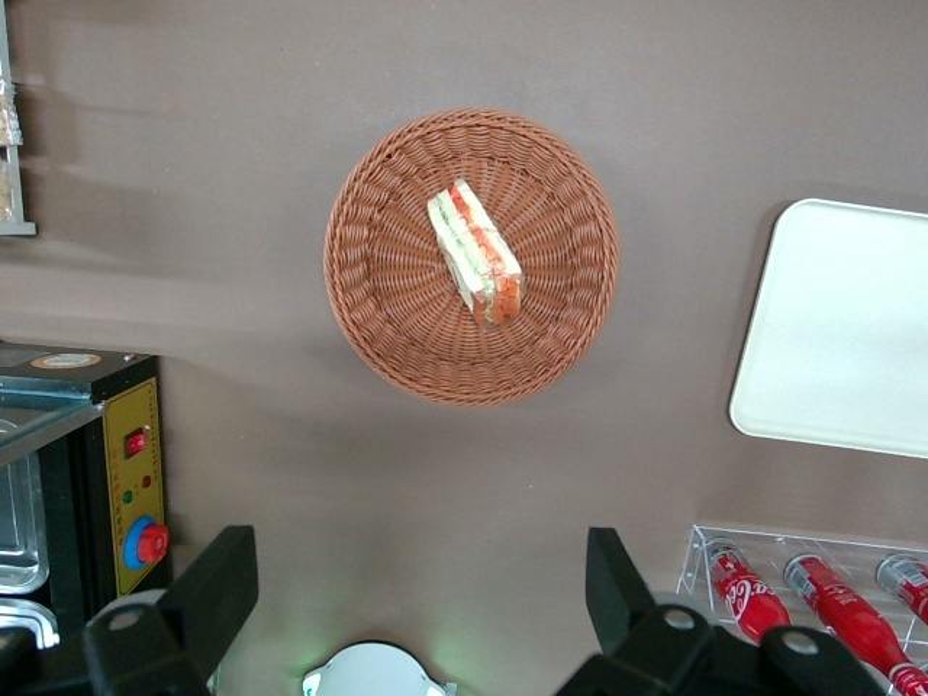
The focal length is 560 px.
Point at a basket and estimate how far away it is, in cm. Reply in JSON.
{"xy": [403, 318], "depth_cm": 61.7}
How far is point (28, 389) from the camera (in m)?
0.528
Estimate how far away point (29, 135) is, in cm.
59.5
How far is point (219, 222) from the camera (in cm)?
61.2
